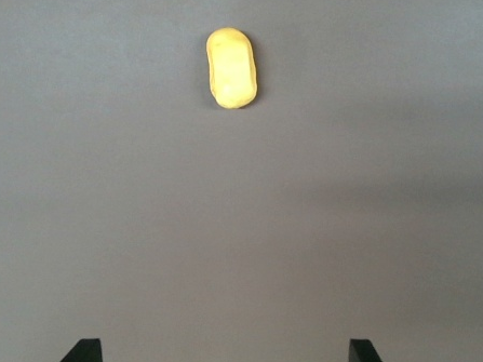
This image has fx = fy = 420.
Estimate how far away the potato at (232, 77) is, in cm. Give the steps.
Real span ≈ 9.0 cm
Opposite edges: (228, 27), (235, 109)
Span in pixels = √((235 − 228)² + (109 − 27)²) = 82 px
Distance = focal length × real span ÷ span in pixels = 420 × 9.0 ÷ 82 = 46.1 cm
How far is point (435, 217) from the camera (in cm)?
57.1
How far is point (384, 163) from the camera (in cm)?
55.3
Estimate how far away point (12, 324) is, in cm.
66.8
